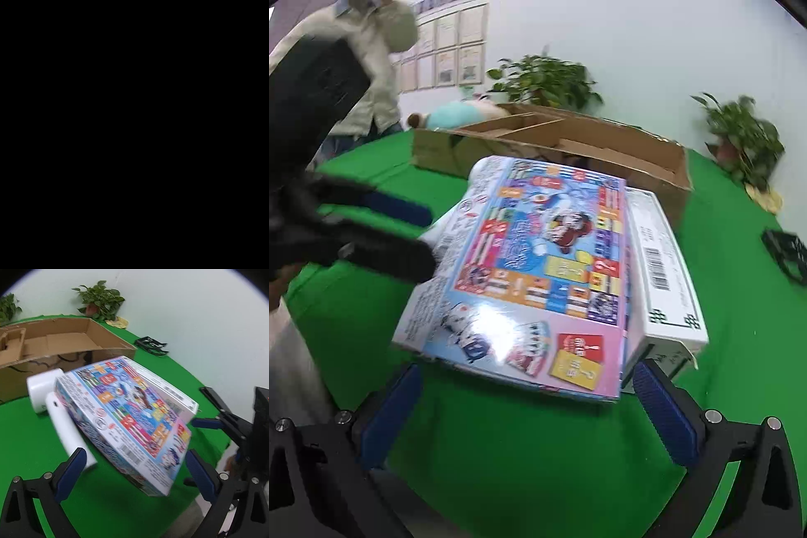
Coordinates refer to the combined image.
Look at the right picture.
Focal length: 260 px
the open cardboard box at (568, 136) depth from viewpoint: 0.599 m
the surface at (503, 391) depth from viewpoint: 0.155 m
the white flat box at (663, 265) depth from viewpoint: 0.153 m
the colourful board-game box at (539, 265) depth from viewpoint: 0.158 m
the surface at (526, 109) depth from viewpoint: 0.606 m
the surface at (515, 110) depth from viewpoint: 0.617 m
